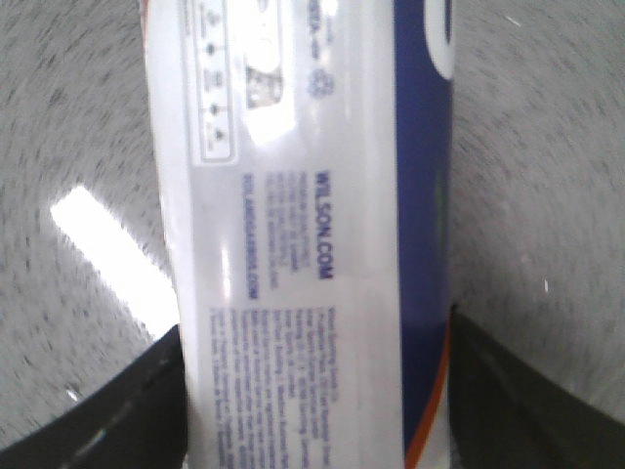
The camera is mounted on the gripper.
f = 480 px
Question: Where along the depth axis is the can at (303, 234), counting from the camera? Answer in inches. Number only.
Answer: 3.6

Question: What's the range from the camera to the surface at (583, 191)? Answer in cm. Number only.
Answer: 24.4

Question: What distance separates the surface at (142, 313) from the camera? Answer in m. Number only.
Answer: 0.227

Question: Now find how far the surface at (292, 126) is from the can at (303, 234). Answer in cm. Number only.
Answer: 2.0

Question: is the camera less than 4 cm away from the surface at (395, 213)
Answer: no

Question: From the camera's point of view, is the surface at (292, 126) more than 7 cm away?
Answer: yes

